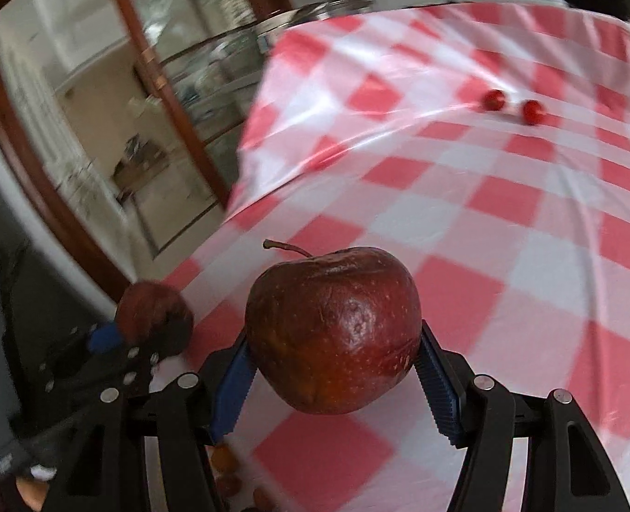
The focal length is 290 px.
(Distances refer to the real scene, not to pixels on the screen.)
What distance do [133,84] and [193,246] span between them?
355.1 centimetres

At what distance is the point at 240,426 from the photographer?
144 millimetres

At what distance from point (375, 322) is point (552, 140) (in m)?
0.33

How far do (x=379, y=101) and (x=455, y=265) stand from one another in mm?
255

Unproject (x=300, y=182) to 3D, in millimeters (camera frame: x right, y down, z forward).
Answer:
(-17, -83, 319)

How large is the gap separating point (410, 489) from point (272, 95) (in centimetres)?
36.6

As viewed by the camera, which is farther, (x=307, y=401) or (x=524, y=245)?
(x=524, y=245)

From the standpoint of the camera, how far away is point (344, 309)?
3.11 inches

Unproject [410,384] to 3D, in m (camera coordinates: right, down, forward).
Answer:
(0.047, 0.066, 0.129)

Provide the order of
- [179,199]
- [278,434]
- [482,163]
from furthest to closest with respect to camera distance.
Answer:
[179,199] → [482,163] → [278,434]

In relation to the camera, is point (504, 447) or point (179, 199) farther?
point (179, 199)

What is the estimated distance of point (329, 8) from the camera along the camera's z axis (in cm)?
76.6

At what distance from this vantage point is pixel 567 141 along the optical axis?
0.21 m

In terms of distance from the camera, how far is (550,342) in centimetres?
10.8

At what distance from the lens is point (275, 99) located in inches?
11.63

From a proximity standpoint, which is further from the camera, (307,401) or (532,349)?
(532,349)

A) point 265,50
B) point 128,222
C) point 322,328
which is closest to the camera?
point 322,328

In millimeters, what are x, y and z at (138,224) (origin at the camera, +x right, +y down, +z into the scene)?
(-1930, -340, 2674)

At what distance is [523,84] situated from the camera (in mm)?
304

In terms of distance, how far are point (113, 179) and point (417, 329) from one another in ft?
15.18

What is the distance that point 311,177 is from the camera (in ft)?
1.04

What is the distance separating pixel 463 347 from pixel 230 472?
0.15m

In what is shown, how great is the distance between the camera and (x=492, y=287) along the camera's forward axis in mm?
146
